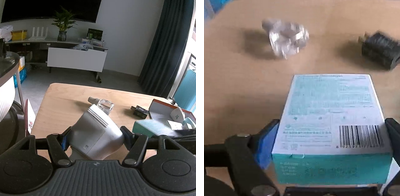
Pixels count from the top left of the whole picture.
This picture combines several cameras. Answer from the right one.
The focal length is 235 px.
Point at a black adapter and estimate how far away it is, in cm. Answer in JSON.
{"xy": [383, 49], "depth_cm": 25.5}
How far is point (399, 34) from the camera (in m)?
0.304
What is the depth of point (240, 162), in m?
0.070
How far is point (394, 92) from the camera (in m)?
0.238
